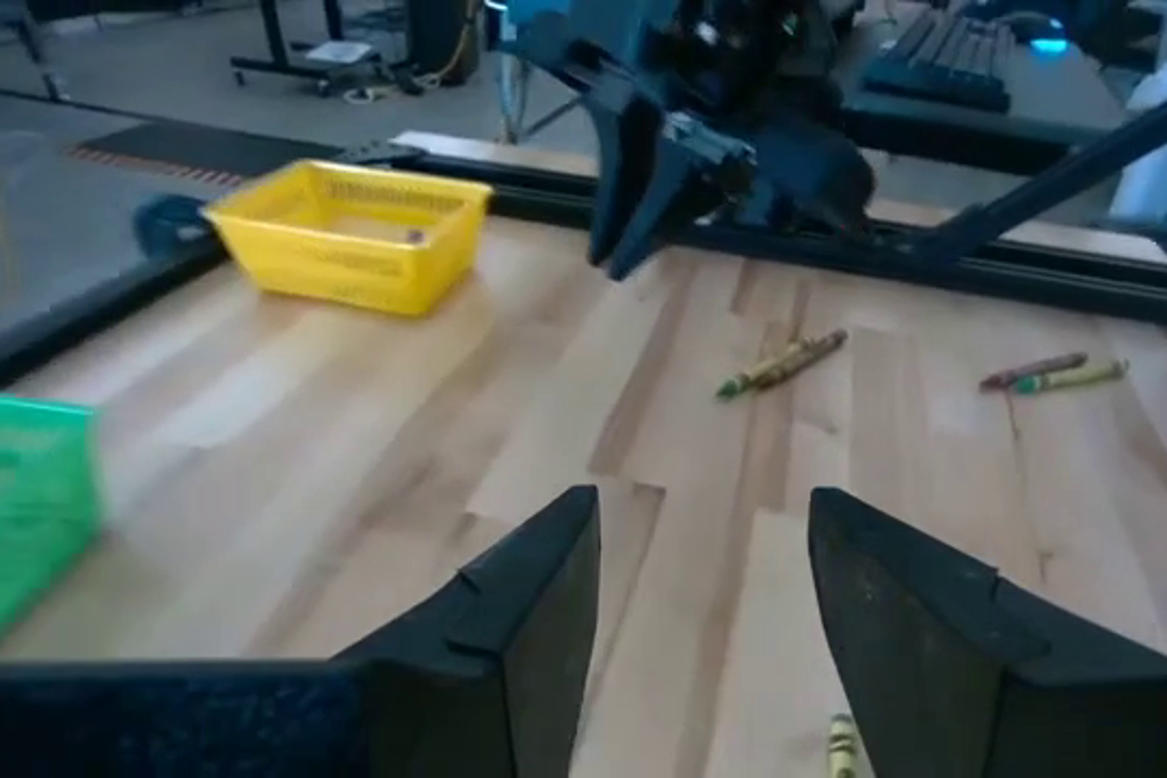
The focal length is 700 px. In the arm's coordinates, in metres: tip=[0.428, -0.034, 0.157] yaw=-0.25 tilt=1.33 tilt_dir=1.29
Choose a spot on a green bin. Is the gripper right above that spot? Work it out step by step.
Green bin: at (39, 500)
Spot straight below the gripper: below the picture
Offset right in the picture ≈ -0.229 m
Offset up in the picture ≈ 0.117 m
Picture right, in the arm's axes = (cos(yaw), sin(yaw)) = (cos(-0.25), sin(-0.25)) = (0.969, -0.247)
Picture up, in the arm's axes = (-sin(yaw), cos(yaw)) = (0.247, 0.969)
Move = offset right · picture right + offset up · picture up = -0.229 · (0.969, -0.247) + 0.117 · (0.247, 0.969) = (-0.193, 0.170) m
Goal = tip + move = (0.428, -0.034) + (-0.193, 0.170) = (0.235, 0.136) m
Length of the move = √((-0.193)² + 0.170²) = 0.257 m
Lined up (within 0.02 m)? 0.257 ≥ 0.02, so no
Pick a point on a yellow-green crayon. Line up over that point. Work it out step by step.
Yellow-green crayon: at (1105, 370)
Spot straight below the gripper: below the picture
Offset right in the picture ≈ 0.300 m
Offset up in the picture ≈ 0.300 m
Picture right, in the arm's axes = (cos(yaw), sin(yaw)) = (cos(-0.25), sin(-0.25)) = (0.969, -0.247)
Picture up, in the arm's axes = (-sin(yaw), cos(yaw)) = (0.247, 0.969)
Move = offset right · picture right + offset up · picture up = 0.300 · (0.969, -0.247) + 0.300 · (0.247, 0.969) = (0.365, 0.217) m
Goal = tip + move = (0.428, -0.034) + (0.365, 0.217) = (0.793, 0.183) m
Length of the move = √(0.365² + 0.217²) = 0.425 m
Already lined up (within 0.02 m)? 0.425 ≥ 0.02, so no
